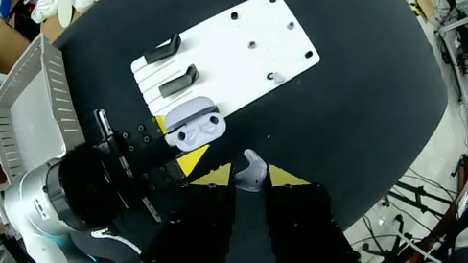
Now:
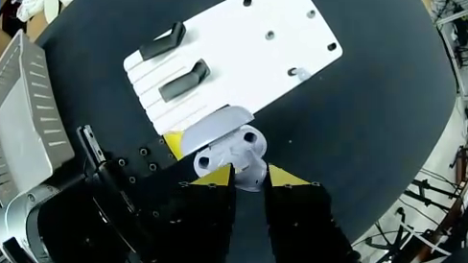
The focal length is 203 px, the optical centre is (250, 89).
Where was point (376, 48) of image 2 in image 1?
[355, 56]
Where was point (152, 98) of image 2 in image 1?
[154, 95]
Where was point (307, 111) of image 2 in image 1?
[284, 111]
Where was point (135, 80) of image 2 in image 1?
[140, 80]
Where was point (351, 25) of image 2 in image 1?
[330, 35]
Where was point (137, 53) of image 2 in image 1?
[142, 58]
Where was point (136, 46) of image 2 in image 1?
[141, 52]
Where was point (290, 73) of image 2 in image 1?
[268, 77]
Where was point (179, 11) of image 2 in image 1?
[177, 23]
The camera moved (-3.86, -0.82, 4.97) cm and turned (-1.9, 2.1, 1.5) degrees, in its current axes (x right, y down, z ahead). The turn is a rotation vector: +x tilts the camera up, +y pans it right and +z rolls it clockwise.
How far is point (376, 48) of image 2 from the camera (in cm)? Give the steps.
Match in image 1: (355, 56)
Lens distortion: too large to triangulate
Depth ≈ 32.1 cm
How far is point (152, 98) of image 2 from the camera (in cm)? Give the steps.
Match in image 1: (154, 95)
Lens distortion: too large to triangulate
Depth ≈ 25.0 cm
